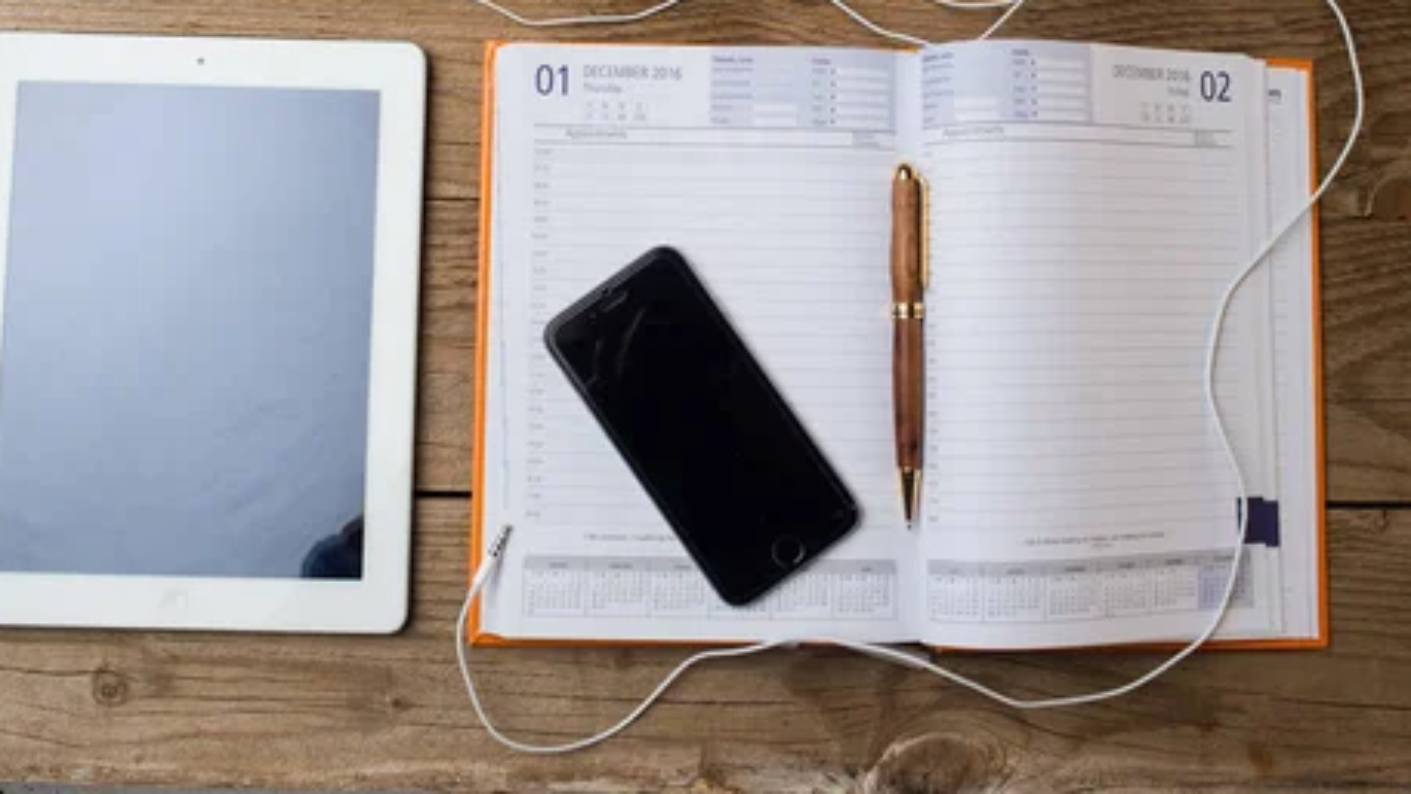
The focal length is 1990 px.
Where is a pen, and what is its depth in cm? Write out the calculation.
Position in the image: (909, 329)
Opposite edges: (909, 165), (909, 526)
Size in pixels = 526 - 165 = 361 px
Physical size ≈ 14.5 cm
Distance from the camera = focal length × physical size / size in pixels = 1990 × 14.5 / 361 = 79.9 cm
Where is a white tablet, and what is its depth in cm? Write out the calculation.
Position in the image: (186, 338)
Opposite edges: (162, 622), (211, 41)
Size in pixels = √((211 - 162)² + (622 - 41)²) = 583 px
Physical size ≈ 23.7 cm
Distance from the camera = focal length × physical size / size in pixels = 1990 × 23.7 / 583 = 80.9 cm
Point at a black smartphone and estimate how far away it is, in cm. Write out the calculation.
Position in the image: (702, 427)
Opposite edges: (603, 285), (801, 566)
Size in pixels = √((801 - 603)² + (566 - 285)²) = 344 px
Physical size ≈ 13.9 cm
Distance from the camera = focal length × physical size / size in pixels = 1990 × 13.9 / 344 = 80.4 cm
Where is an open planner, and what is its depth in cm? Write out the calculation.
Position in the image: (1011, 332)
Opposite edges: (480, 295), (1313, 369)
Size in pixels = √((1313 - 480)² + (369 - 295)²) = 836 px
Physical size ≈ 34.1 cm
Distance from the camera = focal length × physical size / size in pixels = 1990 × 34.1 / 836 = 81.2 cm
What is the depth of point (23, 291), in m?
0.81
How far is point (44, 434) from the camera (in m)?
0.80
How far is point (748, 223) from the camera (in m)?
0.82
